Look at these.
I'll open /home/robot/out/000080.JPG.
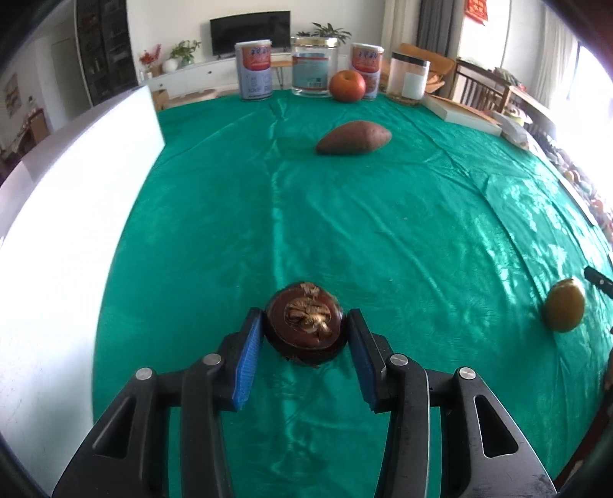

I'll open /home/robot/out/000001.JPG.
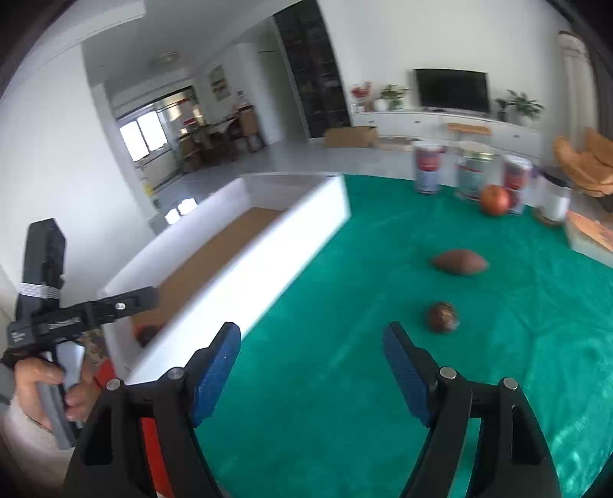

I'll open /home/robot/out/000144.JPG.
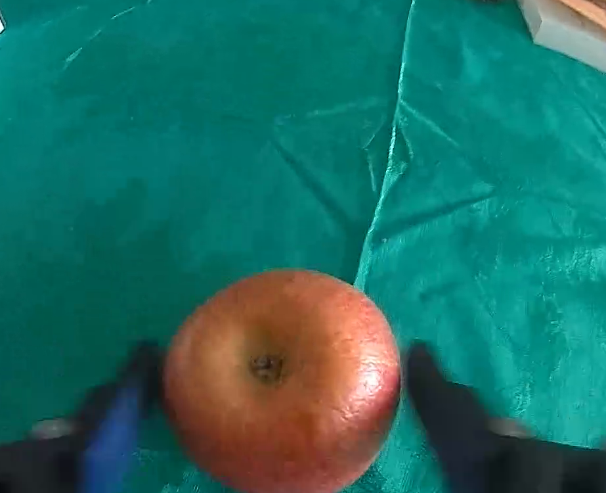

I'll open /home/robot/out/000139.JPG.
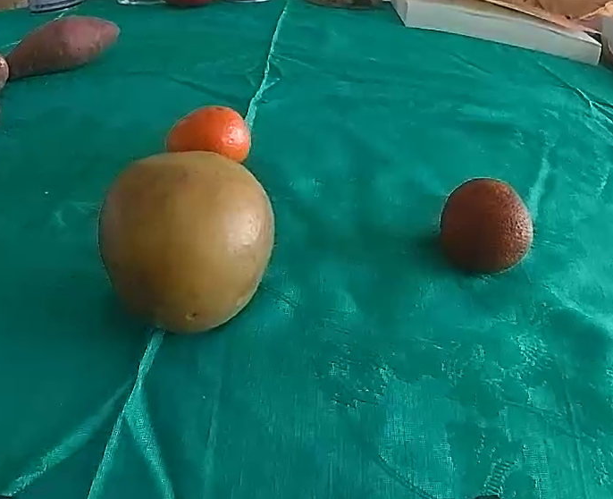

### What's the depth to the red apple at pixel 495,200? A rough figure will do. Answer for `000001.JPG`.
approx. 35 cm

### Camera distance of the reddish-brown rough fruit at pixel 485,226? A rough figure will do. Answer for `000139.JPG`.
approx. 17 cm

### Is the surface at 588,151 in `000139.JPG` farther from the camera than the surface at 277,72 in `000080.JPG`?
no

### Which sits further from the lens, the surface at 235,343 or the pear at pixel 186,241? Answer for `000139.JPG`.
the surface at 235,343

